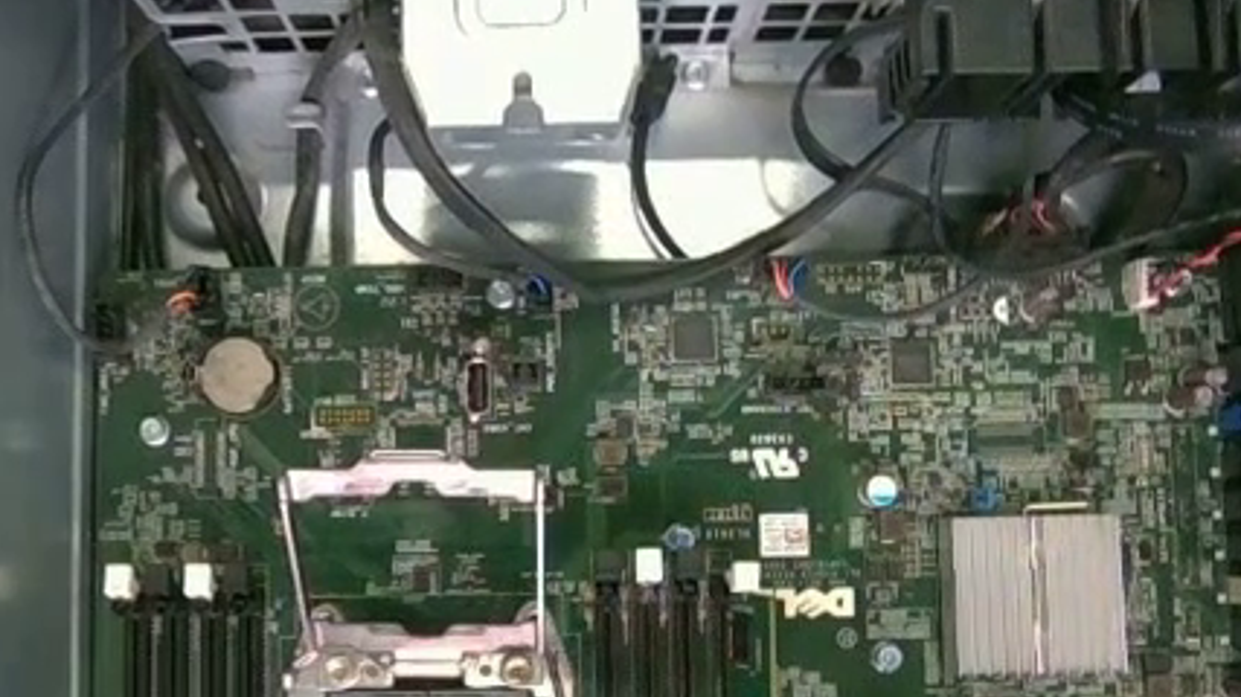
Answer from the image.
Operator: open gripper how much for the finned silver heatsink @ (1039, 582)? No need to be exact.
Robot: 0.05m
